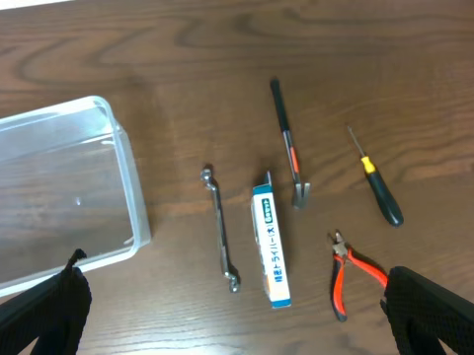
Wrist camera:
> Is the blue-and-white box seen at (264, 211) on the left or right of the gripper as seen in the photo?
That's right.
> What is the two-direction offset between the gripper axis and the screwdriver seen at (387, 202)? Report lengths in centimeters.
To center the screwdriver seen at (387, 202) on the tool axis, the gripper moves 20 cm right and 13 cm down.
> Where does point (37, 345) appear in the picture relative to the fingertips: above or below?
Point (37, 345) appears below the fingertips in the picture.
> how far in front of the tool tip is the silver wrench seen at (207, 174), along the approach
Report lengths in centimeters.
32 cm forward.
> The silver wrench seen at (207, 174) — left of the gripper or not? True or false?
True
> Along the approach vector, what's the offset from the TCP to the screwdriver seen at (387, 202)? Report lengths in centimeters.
Roughly 29 cm ahead of the tips.
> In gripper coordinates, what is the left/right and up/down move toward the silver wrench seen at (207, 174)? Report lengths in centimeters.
To line the gripper up with the silver wrench seen at (207, 174) in its own frame, it should move 4 cm left and 11 cm down.
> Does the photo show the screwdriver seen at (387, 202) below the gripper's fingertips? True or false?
False.
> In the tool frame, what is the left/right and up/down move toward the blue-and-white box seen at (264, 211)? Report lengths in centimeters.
Aligning the claw with the blue-and-white box seen at (264, 211) in the gripper's frame takes 3 cm right and 11 cm down.
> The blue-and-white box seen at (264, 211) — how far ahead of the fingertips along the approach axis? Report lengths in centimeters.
That'd be 24 cm.
